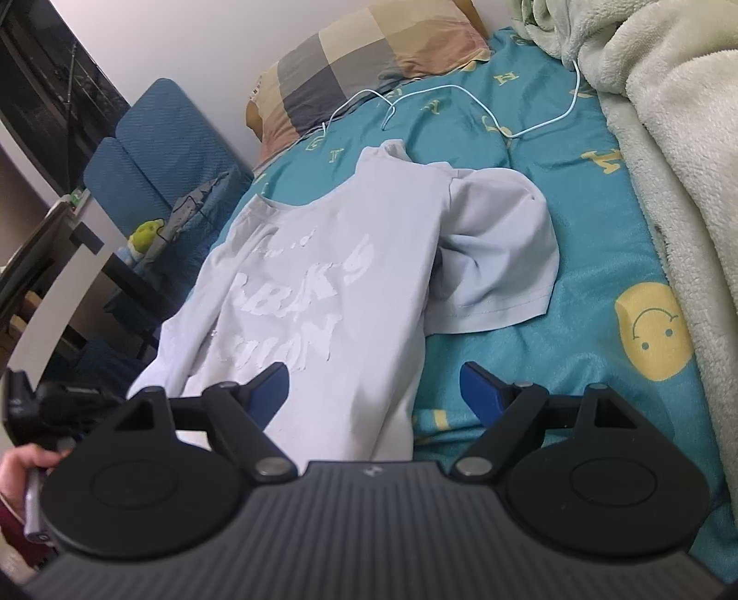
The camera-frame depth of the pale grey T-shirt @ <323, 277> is 12.0 inches.
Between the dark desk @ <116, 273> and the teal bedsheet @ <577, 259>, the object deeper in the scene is the dark desk.
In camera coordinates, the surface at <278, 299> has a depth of 13.3 inches.
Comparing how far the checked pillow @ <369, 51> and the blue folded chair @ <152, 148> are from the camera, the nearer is the checked pillow.
